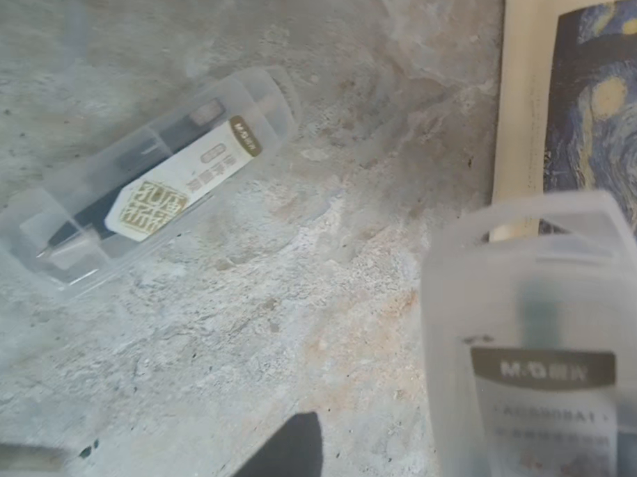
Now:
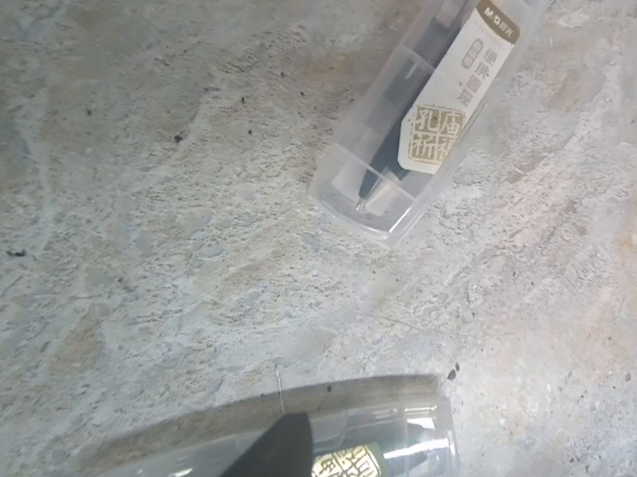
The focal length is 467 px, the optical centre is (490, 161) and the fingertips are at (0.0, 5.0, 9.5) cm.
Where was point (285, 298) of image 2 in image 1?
out of view
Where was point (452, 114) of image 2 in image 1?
[177, 195]
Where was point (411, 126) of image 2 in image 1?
[130, 194]
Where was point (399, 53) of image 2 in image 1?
[143, 131]
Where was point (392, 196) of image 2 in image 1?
[85, 252]
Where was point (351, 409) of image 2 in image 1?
out of view
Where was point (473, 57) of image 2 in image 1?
[213, 156]
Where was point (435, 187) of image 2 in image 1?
[137, 255]
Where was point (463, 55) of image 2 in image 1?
[204, 151]
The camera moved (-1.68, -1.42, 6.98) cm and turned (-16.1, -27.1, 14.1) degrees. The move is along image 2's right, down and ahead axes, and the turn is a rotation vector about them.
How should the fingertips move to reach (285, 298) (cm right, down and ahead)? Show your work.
Match in image 1: out of view, so can't triangulate
Depth by eye ≈ 18.0 cm
Right of the camera ≈ -7.9 cm
Down from the camera ≈ 4.9 cm
Offset = (right, down, depth) − fingertips = (-7.9, 4.9, 18.0) − (0.0, 5.0, 9.5) = (-7.9, -0.1, 8.5) cm
Between the fingers? no
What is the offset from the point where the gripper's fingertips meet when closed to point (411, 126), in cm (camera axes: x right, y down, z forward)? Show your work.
Match in image 1: (130, 194)
Lens distortion: small, but non-square pixels can throw off triangulation
Depth by eye ≈ 18.0 cm
Right of the camera = (x − centre x) × depth ÷ focal length = (411 − 490) × 18.0 ÷ 467 = -3.0 cm
Down from the camera = (y − centre y) × depth ÷ focal length = (126 − 161) × 18.0 ÷ 467 = -1.3 cm
Offset = (right, down, depth) − fingertips = (-3.0, -1.3, 18.0) − (0.0, 5.0, 9.5) = (-3.0, -6.3, 8.5) cm
Between the fingers? no
